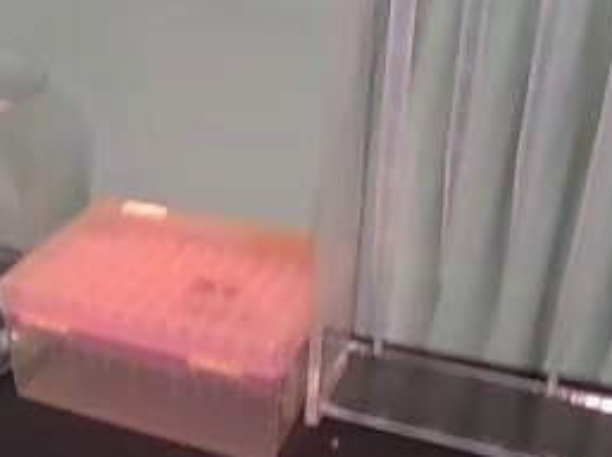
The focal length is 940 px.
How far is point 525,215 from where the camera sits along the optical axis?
37.3 cm

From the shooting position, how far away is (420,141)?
1.220ft

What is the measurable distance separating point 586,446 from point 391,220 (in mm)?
114

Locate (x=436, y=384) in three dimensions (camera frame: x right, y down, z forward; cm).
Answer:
(5.3, 6.4, 38.9)

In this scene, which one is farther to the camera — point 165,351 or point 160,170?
point 160,170

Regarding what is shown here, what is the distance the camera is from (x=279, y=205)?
0.41m

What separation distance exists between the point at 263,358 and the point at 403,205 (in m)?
0.10

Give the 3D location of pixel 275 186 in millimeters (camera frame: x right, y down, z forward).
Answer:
(-14, -18, 404)

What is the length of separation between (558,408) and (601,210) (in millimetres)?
80

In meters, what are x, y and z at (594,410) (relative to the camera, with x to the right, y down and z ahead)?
(0.113, 0.072, 0.380)

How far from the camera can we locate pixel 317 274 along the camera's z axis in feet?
1.17

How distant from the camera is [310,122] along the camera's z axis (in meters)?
0.39

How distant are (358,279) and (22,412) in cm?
14.8

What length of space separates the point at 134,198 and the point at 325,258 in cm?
11.5

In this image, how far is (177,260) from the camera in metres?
0.37

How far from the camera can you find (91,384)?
0.35m

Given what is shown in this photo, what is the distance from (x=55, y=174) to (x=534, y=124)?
0.709 ft

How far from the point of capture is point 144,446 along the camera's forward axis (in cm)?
34.7

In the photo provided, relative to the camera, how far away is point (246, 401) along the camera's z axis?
331 mm

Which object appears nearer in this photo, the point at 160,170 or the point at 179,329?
the point at 179,329
